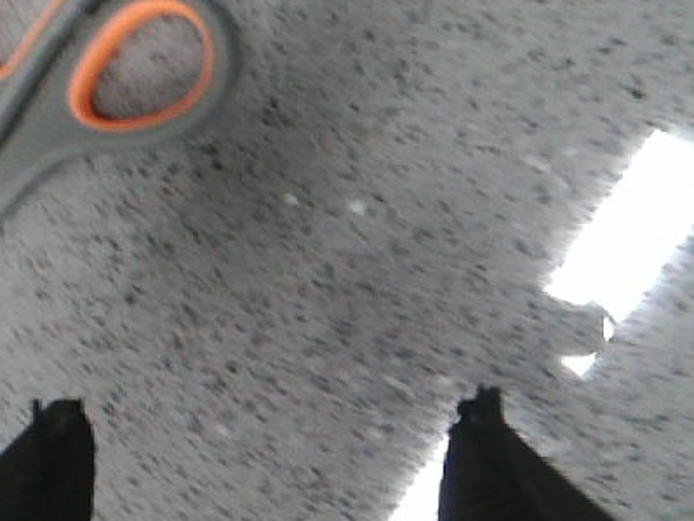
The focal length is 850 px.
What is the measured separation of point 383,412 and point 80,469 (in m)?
0.138

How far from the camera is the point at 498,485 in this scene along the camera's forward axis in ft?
0.316

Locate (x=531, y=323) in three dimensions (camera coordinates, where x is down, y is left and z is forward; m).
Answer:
(0.016, -0.047, 0.227)

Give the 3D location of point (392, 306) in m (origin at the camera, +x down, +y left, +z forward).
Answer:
(0.012, -0.012, 0.231)

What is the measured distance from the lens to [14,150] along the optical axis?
0.756 ft

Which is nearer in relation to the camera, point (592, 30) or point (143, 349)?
point (592, 30)

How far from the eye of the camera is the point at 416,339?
0.758 feet

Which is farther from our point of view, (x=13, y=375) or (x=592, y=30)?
(x=13, y=375)

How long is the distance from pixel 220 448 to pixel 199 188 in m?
0.073

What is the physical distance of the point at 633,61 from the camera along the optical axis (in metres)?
0.219

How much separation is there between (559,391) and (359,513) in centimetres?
6.2

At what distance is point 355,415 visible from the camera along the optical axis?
0.770ft

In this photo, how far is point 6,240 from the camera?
0.796ft

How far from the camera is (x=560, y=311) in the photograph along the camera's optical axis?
22.6 cm

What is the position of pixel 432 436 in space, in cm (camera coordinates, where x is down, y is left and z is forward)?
(4.7, -2.2, 23.3)

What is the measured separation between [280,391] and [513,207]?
0.261 ft

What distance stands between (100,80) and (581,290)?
14.2cm

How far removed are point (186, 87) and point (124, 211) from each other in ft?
0.128

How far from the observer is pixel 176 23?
23.2 cm

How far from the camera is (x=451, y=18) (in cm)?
22.2
